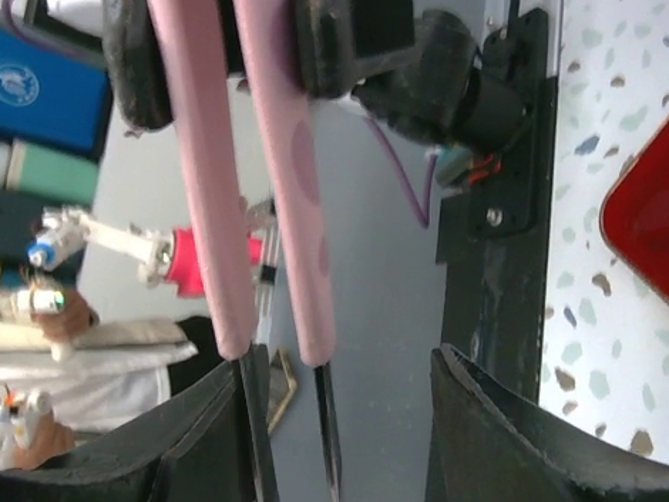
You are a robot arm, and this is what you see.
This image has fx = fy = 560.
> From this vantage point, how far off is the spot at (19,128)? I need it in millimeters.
1991 mm
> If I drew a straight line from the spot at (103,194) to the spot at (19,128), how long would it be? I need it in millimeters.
348 mm
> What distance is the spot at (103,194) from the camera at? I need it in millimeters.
2045 mm
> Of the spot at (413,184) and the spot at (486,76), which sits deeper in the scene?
the spot at (413,184)
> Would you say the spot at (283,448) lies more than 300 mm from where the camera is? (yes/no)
yes
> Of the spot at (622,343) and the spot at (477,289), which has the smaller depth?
the spot at (622,343)
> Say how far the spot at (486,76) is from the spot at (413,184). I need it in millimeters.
181 mm
